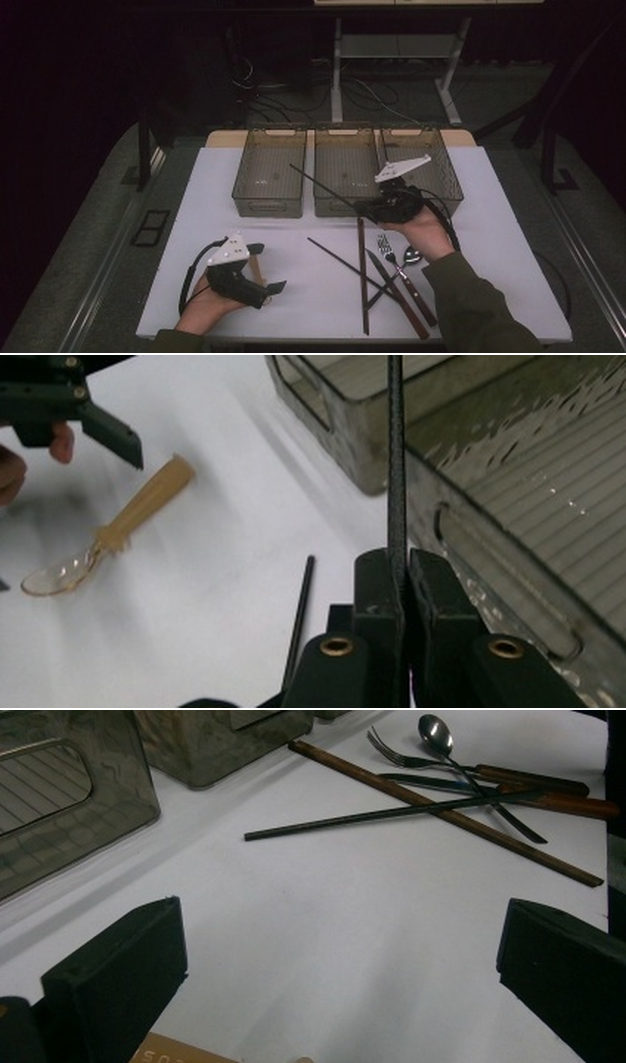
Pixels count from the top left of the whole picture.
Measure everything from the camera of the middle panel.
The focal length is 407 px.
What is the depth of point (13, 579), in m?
0.274
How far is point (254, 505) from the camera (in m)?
0.282
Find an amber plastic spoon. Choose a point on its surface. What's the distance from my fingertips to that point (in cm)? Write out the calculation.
Where the fingertips would meet: pixel (389, 574), depth ≈ 11.2 cm
Amber plastic spoon: pixel (103, 546), depth ≈ 27.1 cm
Forward = object depth − fingertip depth = 27.1 − 11.2 = 15.9 cm
Right of the fingertips ≈ -17.9 cm
Down from the fingertips ≈ -1.0 cm
Distance = √(forward² + right² + down²) = √(15.9² + (-17.9)² + (-1.0)²) = 24.0 cm
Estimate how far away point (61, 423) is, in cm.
23.1
